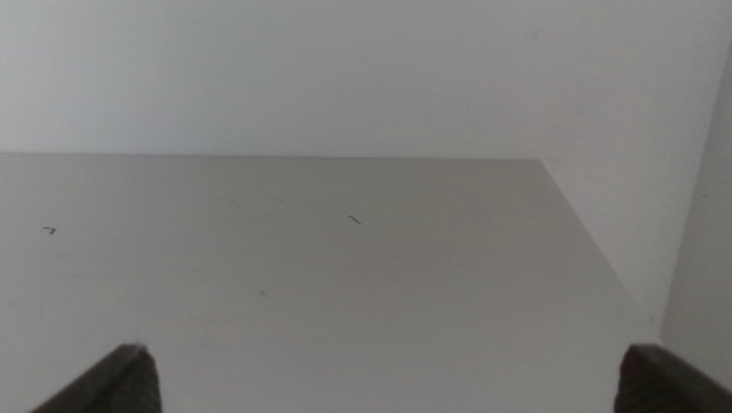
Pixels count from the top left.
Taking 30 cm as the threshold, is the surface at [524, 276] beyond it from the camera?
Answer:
Yes.
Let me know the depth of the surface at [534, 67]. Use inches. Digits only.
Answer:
25.2
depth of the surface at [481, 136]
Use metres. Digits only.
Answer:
0.668
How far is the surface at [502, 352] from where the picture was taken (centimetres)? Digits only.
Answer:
43.0
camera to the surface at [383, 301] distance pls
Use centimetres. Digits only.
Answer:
47.0
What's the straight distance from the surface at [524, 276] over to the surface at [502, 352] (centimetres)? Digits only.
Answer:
8.7
